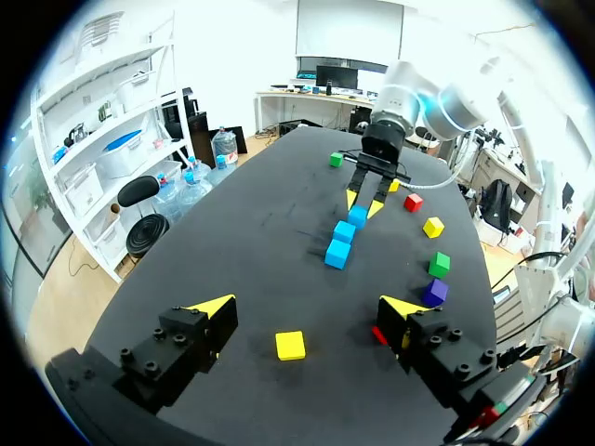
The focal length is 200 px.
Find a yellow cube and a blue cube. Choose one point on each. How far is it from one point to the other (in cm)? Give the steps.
Yellow cube: pixel (290, 343), depth: about 18.9 cm
Blue cube: pixel (337, 253), depth: about 28.4 cm
Offset across the image: about 11.1 cm
Depth offset = 28.4 - 18.9 = 9.5 cm
Straight-line distance = sqrt(offset across the image^2 + depth offset^2) = sqrt(11.1^2 + 9.5^2) = 14.6 cm
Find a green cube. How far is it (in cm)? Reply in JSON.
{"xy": [439, 269], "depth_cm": 27.3}
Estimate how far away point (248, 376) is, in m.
0.18
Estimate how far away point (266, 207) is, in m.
0.40
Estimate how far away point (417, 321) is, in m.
0.06
